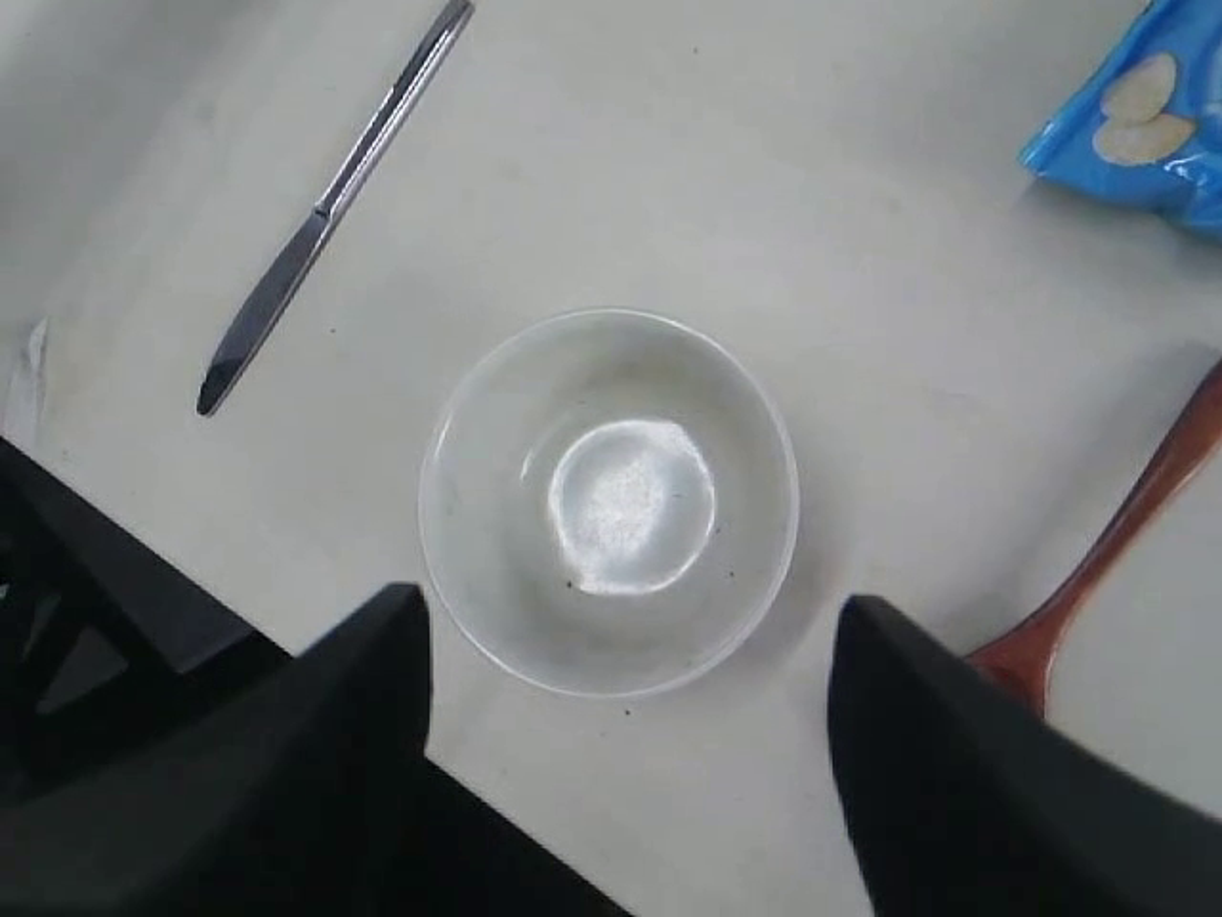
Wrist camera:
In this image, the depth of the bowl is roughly 352 mm.
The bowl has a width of 125 mm.
